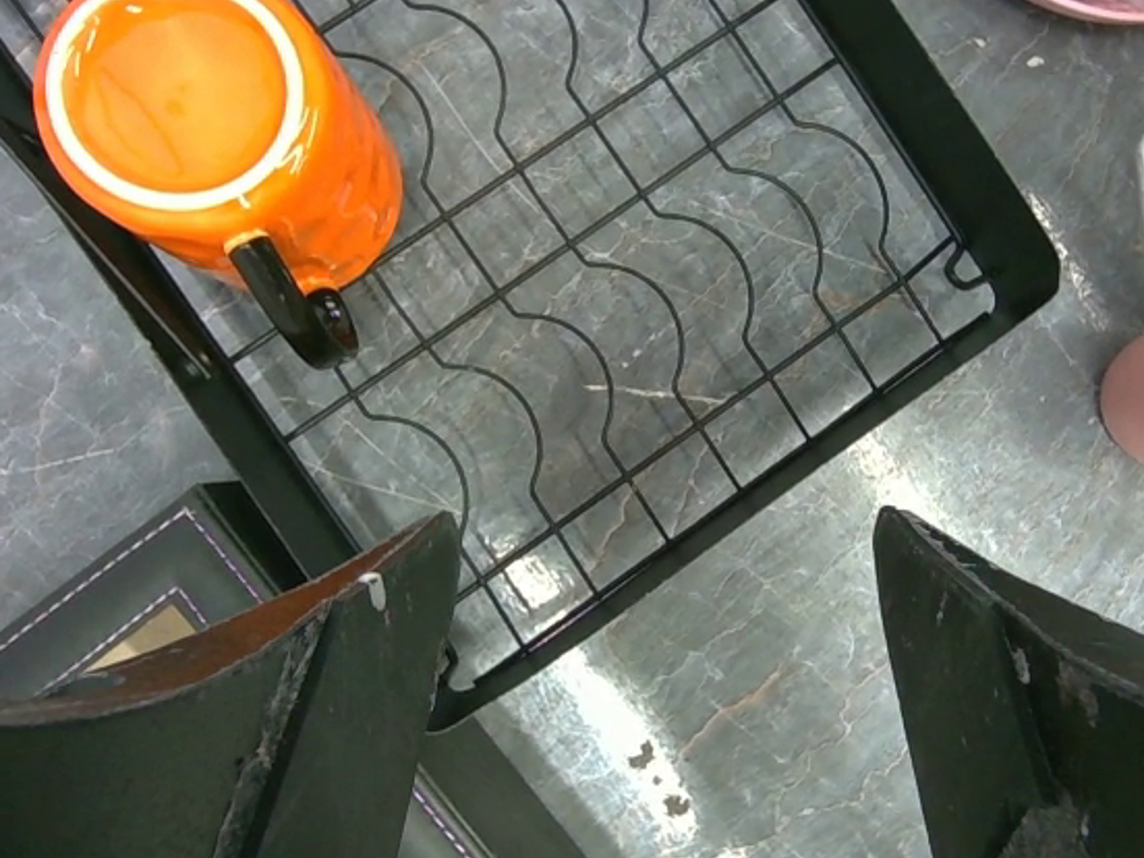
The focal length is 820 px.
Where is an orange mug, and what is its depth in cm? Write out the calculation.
Location: (208, 104)
Edges: (161, 248), (317, 31)
Span in the image = √((317 − 161)² + (248 − 31)²) = 267 px
True span ≈ 8.0 cm
Depth = focal length × true span / span in the image = 820 × 8.0 / 267 = 24.6 cm
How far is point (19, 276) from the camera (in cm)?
33.0
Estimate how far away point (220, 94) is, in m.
0.23
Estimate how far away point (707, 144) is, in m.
0.35
